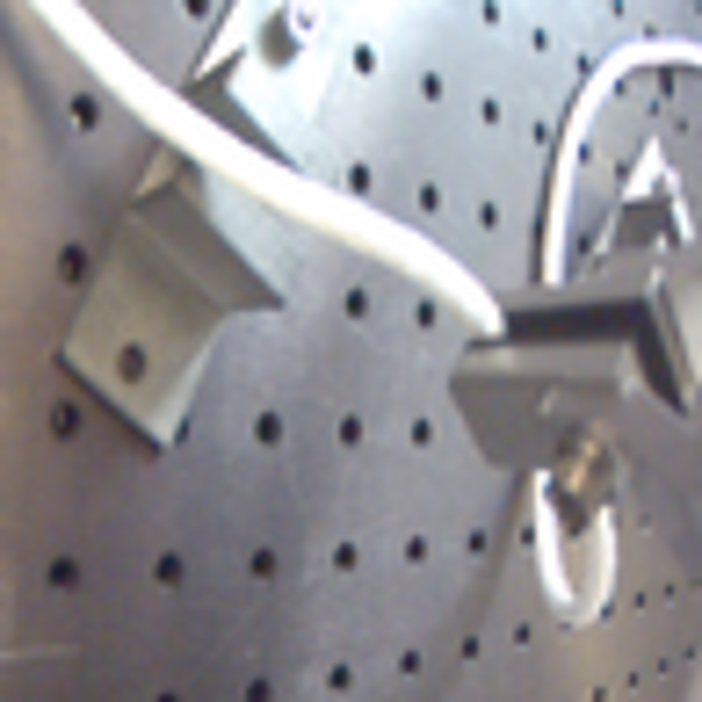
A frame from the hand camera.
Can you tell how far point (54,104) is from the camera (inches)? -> About 5.8 in.
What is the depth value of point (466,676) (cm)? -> Depth: 22.2 cm.
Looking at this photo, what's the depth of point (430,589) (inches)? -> Roughly 8.3 in.
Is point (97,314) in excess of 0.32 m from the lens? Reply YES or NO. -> NO
